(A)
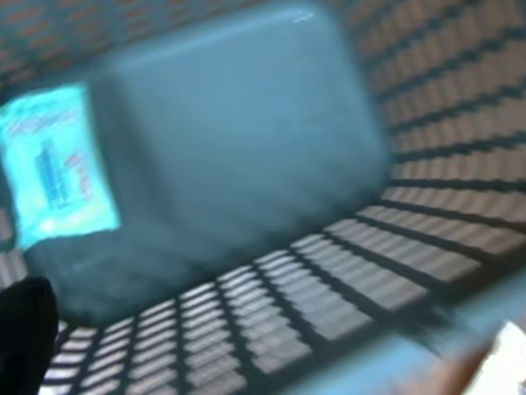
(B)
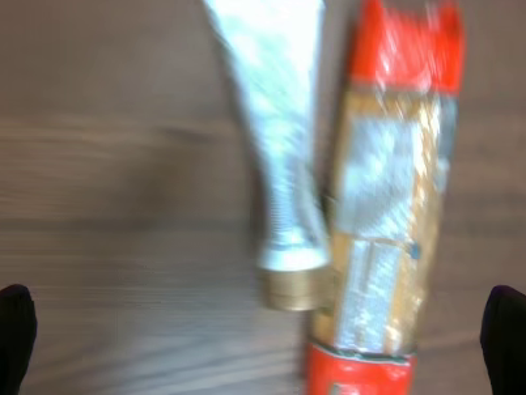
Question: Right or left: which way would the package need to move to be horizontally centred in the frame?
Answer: Left.

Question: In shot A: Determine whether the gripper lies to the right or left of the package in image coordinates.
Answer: Right.

